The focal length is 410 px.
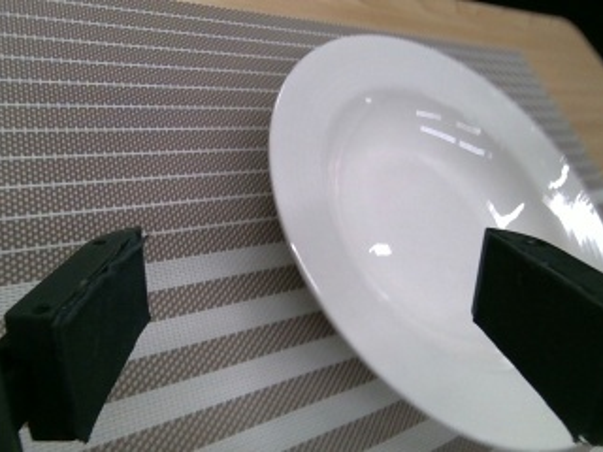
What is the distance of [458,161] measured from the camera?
0.255m

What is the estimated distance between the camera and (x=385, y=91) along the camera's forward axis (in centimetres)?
22.6

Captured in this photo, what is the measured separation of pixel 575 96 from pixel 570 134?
0.069m

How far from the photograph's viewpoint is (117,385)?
0.132 meters

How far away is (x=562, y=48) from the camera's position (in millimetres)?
452

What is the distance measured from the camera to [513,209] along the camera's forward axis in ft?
0.823

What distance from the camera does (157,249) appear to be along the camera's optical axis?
15.9cm

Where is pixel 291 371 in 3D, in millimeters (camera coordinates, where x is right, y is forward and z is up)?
(-4, 162, -58)

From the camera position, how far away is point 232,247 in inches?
6.87

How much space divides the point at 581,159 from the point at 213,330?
0.352 m

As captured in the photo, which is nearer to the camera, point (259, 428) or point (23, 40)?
point (259, 428)

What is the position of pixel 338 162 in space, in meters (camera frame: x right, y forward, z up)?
(0.018, 0.205, 0.031)

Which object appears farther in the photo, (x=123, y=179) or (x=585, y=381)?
(x=123, y=179)

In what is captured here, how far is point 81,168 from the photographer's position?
15.9 cm

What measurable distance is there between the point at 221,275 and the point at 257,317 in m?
0.022

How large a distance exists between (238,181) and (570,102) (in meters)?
0.364

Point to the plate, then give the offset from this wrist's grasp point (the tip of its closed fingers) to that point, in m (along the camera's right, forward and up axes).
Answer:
[443, 209], offset (0.079, 0.128, 0.017)

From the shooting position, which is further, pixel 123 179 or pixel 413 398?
pixel 123 179
